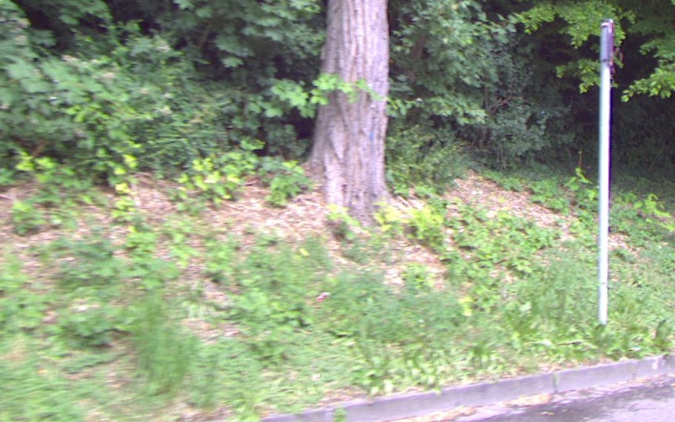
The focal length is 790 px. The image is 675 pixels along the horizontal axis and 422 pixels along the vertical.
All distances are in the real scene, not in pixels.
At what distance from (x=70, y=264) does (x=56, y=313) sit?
565 millimetres

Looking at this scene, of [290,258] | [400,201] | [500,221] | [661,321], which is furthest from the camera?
[500,221]

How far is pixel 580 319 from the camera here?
701 centimetres

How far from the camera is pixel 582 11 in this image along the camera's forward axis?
1088cm

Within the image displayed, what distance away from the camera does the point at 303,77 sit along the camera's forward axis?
335 inches

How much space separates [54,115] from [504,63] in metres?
6.83

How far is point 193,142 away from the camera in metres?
7.54

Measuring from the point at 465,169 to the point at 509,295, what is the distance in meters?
3.96

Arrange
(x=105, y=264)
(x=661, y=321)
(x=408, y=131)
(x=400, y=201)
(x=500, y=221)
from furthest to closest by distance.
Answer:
(x=408, y=131) → (x=500, y=221) → (x=400, y=201) → (x=661, y=321) → (x=105, y=264)

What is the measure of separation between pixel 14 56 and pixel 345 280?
10.5 feet

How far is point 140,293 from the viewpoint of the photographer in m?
5.26

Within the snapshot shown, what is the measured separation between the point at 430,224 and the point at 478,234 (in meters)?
0.55

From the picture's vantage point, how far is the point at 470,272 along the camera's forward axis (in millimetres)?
7008

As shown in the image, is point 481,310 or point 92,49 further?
point 92,49

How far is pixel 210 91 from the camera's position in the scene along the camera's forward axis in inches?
301

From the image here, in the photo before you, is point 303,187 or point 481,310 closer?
point 481,310

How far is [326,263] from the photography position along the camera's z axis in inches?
266

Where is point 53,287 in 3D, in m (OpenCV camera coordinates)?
(-2.00, 0.51, 5.46)

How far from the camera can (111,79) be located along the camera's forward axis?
708 cm

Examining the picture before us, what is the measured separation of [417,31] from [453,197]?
83.7 inches

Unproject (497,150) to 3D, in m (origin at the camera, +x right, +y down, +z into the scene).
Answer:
(2.28, -0.84, 11.40)

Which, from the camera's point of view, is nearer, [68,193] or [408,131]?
[68,193]

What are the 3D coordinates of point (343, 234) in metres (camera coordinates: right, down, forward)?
(0.05, 0.21, 7.30)
